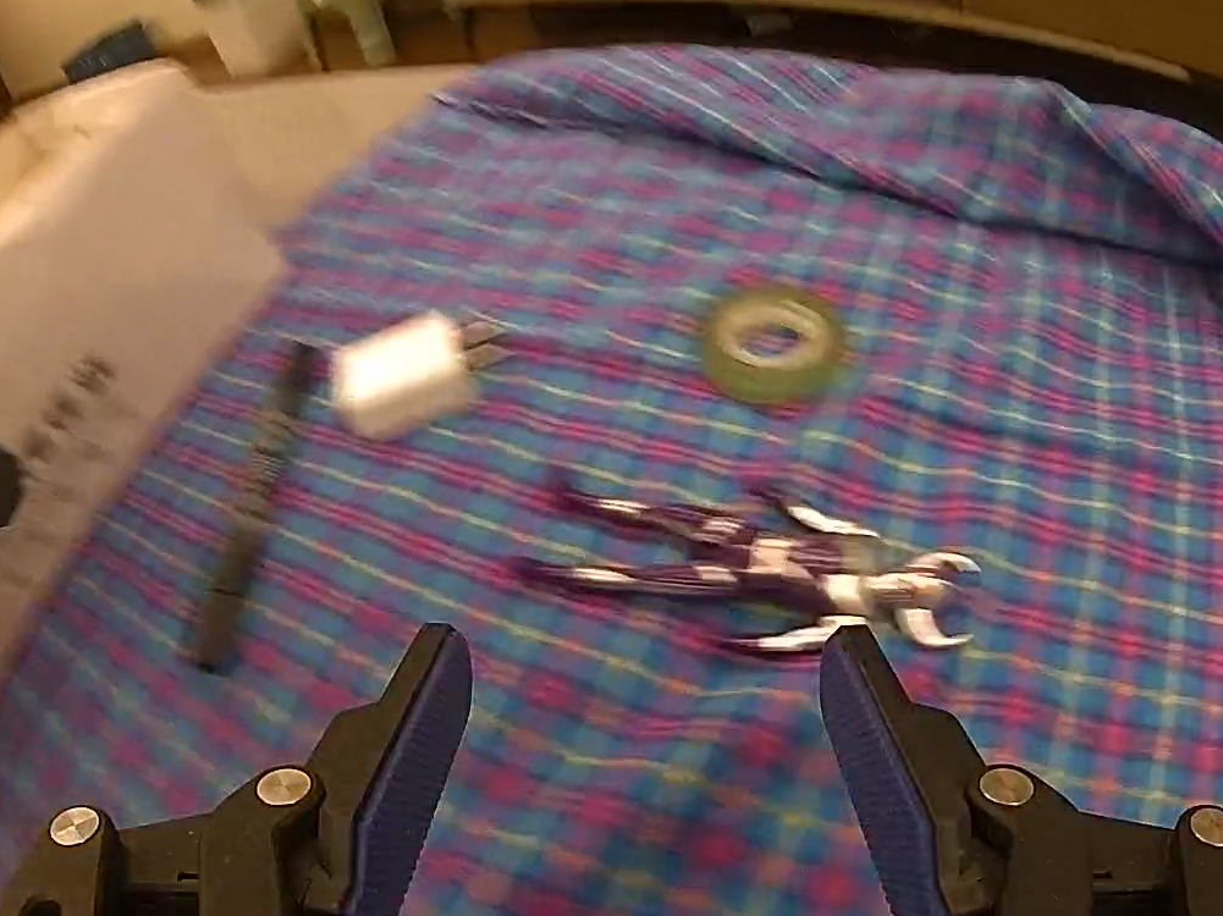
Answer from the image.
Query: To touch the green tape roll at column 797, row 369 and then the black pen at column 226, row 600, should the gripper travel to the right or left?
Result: Left
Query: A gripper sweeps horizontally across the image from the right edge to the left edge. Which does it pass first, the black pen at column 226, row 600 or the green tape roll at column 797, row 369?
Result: The green tape roll
